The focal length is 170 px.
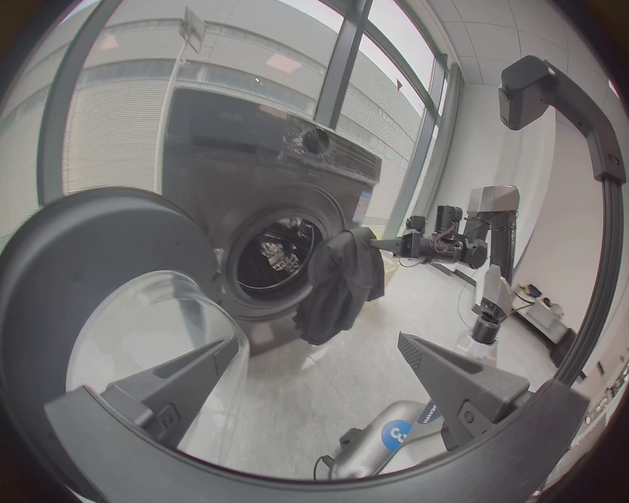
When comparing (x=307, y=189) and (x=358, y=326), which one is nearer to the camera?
(x=307, y=189)

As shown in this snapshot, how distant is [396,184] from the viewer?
1815mm

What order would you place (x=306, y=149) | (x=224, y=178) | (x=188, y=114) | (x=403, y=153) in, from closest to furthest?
(x=188, y=114)
(x=224, y=178)
(x=306, y=149)
(x=403, y=153)

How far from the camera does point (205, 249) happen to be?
0.810 ft

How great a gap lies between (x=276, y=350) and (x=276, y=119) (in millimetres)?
812

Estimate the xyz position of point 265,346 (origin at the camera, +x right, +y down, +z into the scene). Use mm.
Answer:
(-196, 388, 623)

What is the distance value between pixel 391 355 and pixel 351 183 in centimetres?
87.5

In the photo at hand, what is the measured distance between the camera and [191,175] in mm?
237

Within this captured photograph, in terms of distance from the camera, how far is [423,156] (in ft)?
5.32

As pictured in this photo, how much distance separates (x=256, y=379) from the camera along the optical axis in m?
0.54

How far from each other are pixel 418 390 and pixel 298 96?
1.71 m

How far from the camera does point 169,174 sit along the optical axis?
212 millimetres

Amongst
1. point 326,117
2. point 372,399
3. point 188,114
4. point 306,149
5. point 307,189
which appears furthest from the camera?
point 326,117

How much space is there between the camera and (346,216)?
531 millimetres

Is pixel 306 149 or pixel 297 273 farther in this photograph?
pixel 297 273

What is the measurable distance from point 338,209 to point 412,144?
1881mm

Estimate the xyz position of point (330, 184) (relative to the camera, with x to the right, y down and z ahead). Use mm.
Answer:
(41, -173, 424)

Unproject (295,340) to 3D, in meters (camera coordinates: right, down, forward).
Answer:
(-0.087, 0.428, 0.755)

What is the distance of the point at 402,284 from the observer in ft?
4.95

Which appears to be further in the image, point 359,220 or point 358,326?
point 358,326

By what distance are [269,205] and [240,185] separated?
81mm

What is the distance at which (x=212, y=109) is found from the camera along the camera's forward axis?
19.9 cm

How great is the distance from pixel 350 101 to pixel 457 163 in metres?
1.75
